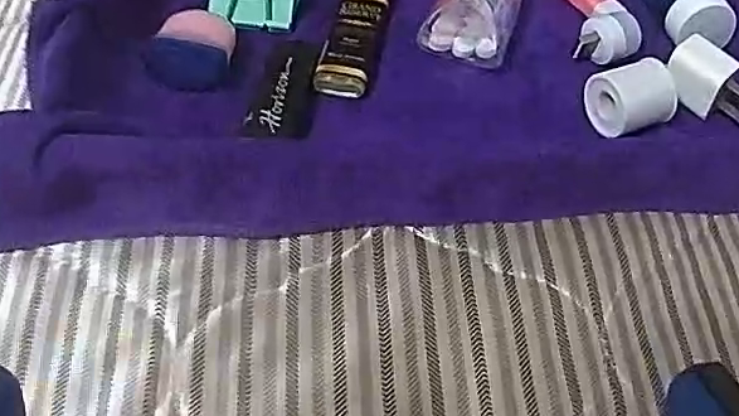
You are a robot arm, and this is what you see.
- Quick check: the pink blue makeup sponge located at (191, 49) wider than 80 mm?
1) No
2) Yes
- 1
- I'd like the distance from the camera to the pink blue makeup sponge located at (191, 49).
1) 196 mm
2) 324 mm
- 2
